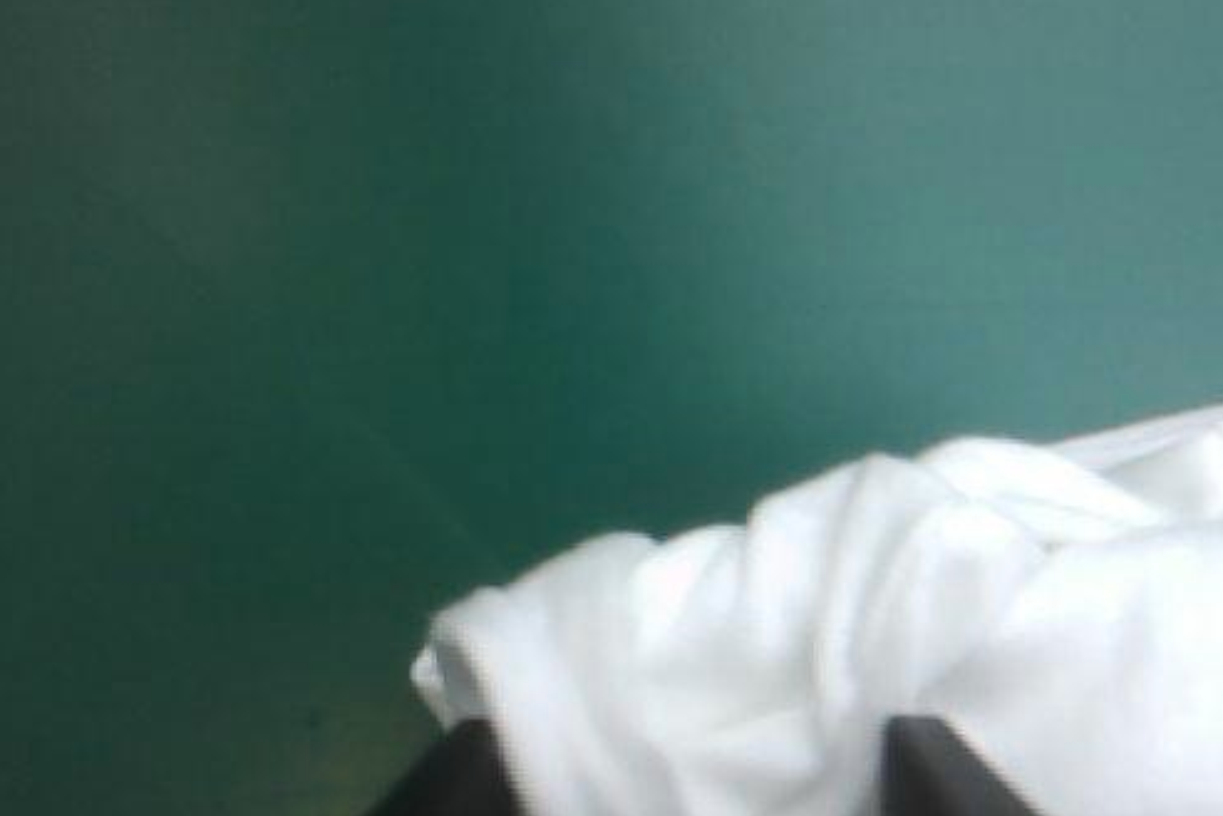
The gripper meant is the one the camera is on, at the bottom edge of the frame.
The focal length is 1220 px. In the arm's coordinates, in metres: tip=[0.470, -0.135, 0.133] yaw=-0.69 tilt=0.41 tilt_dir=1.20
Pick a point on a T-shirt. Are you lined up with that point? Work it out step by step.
T-shirt: at (733, 718)
Spot straight below the gripper: (717, 796)
Gap right in the image ≈ 0.002 m
Gap up in the image ≈ 0.007 m
Image right, in the arm's axes = (cos(yaw), sin(yaw)) = (cos(-0.69), sin(-0.69)) = (0.771, -0.637)
Image up, in the arm's axes = (-sin(yaw), cos(yaw)) = (0.637, 0.771)
Move = gap right * image right + gap up * image up = 0.002 * (0.771, -0.637) + 0.007 * (0.637, 0.771) = (0.006, 0.004) m
Goal = tip + move = (0.470, -0.135) + (0.006, 0.004) = (0.476, -0.131) m
Distance to move = sqrt(0.006^2 + 0.004^2) = 0.007 m
Lined up (within 0.02 m)? 0.007 < 0.02, so yes
